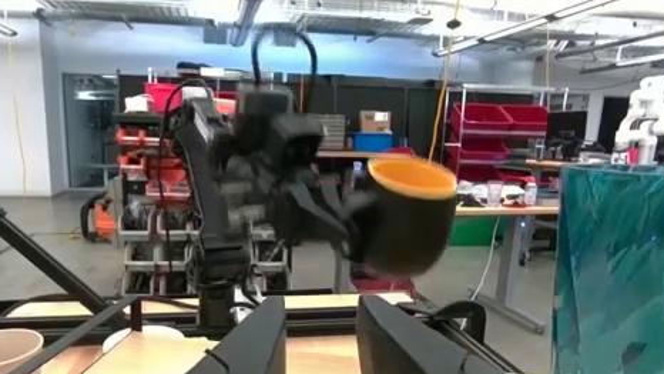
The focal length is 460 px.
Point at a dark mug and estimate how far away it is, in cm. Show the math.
Pixel: (402, 210)
Edge pixels: (348, 202), (451, 227)
Size in pixels = √((451 - 348)² + (227 - 202)²) = 106 px
True size ≈ 9.4 cm
Depth = focal length × true size / size in pixels = 460 × 9.4 / 106 = 40.8 cm
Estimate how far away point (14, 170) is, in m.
4.999
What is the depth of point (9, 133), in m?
4.928
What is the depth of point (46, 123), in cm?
495.7
